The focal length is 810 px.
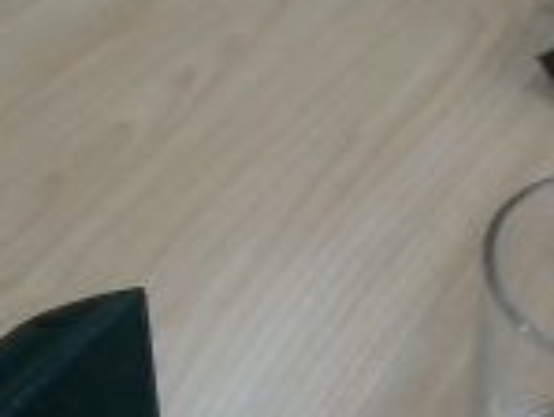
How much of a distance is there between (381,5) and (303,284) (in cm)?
21.5

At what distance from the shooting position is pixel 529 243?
0.668ft

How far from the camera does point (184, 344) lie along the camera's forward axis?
30.4 centimetres

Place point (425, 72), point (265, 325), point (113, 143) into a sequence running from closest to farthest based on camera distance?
point (265, 325) → point (113, 143) → point (425, 72)

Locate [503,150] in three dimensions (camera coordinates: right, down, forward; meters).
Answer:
(0.107, -0.028, 0.374)

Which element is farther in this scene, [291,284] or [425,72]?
[425,72]

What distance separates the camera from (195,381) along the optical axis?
11.48 inches

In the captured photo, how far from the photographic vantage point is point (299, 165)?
1.229 ft

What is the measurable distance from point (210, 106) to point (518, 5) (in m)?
0.193

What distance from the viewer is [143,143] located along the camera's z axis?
0.392 metres

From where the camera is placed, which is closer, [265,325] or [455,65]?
[265,325]

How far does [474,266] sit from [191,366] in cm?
11.7

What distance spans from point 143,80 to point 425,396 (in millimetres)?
229

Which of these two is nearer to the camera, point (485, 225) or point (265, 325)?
point (265, 325)

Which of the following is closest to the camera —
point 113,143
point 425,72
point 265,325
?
point 265,325

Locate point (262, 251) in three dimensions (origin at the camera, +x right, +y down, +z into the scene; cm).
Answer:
(-0.5, 1.8, 33.7)

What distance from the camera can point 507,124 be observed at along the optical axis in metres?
0.387

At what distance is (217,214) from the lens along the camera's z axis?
0.355 m

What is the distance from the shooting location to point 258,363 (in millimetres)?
295

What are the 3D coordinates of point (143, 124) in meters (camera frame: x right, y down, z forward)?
(-0.059, -0.038, 0.402)

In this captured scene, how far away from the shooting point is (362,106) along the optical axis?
40.5cm

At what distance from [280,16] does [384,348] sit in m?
0.234

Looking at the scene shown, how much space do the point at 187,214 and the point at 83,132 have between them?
0.250 feet
